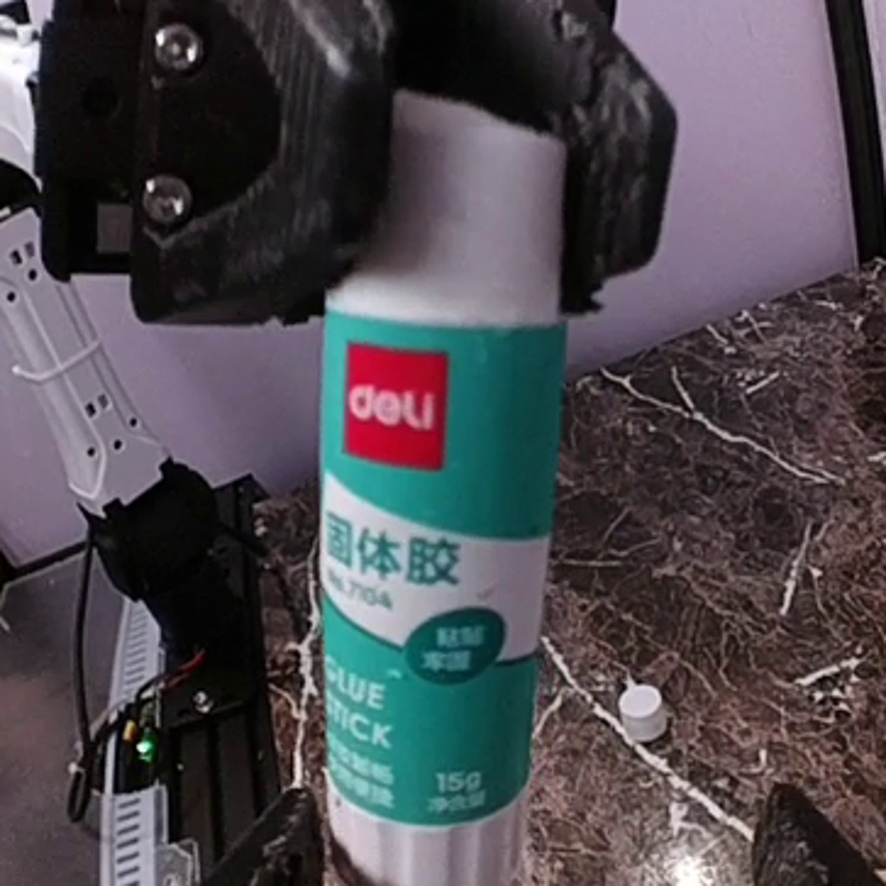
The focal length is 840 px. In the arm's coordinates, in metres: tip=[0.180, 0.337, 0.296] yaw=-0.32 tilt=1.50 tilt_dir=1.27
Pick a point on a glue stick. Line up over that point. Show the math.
Glue stick: pixel (443, 389)
Spot straight below the gripper: (539, 829)
Gap right in the picture ≈ 0.005 m, after correcting for the viewing angle (in raw pixels, the point is left of the landing spot)
Gap up in the picture ≈ 0.003 m
Picture right, in the arm's axes = (cos(yaw), sin(yaw)) = (cos(-0.32), sin(-0.32)) = (0.949, -0.315)
Picture up, in the arm's axes = (-sin(yaw), cos(yaw)) = (0.315, 0.949)
Move = gap right × picture right + gap up × picture up = 0.005 × (0.949, -0.315) + 0.003 × (0.315, 0.949) = (0.006, 0.001) m
Goal = tip + move = (0.180, 0.337) + (0.006, 0.001) = (0.186, 0.338) m
Length of the move = √(0.006² + 0.001²) = 0.006 m
Lined up to begin with (within 0.02 m)? 0.006 < 0.02, so yes
